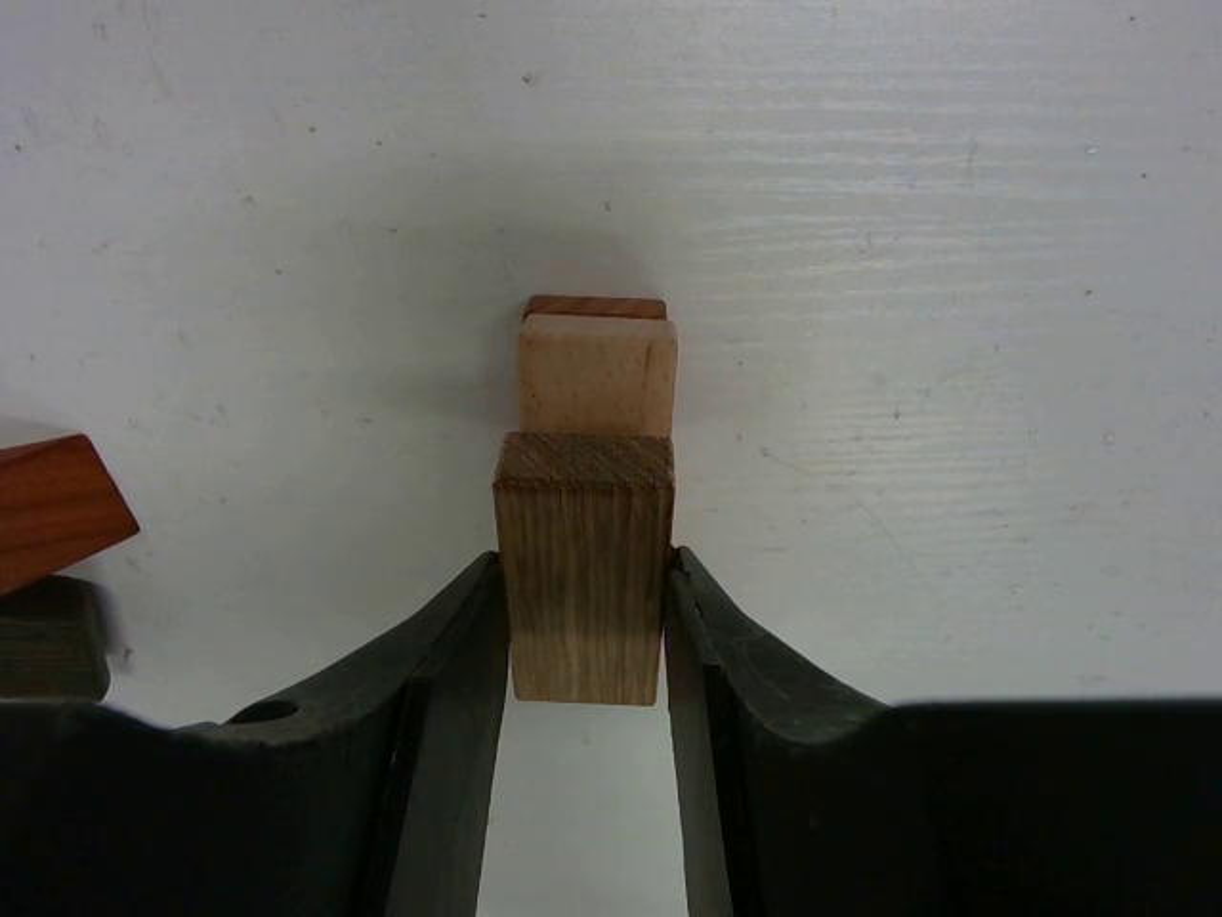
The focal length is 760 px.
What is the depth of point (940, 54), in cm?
14.1
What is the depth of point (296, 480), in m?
0.188
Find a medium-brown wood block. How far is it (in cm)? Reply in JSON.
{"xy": [592, 373], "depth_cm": 14.2}
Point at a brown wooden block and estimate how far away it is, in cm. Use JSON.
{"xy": [583, 501], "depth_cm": 13.0}
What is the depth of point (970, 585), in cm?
19.5
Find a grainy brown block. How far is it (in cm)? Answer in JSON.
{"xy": [600, 306], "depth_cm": 15.9}
